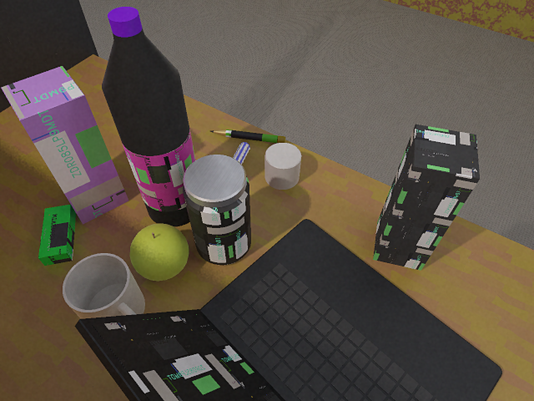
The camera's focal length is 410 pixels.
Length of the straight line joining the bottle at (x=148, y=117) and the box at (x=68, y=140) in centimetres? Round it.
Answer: About 13 cm, straight-line.
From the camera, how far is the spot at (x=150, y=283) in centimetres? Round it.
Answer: Depth: 57 cm.
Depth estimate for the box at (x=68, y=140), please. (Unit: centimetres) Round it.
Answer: Approximately 52 cm.
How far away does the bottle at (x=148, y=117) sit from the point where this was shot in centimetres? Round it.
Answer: 46 cm.
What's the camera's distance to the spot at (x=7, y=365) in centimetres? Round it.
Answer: 50 cm.
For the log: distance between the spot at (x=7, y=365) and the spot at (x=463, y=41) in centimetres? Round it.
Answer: About 294 cm.
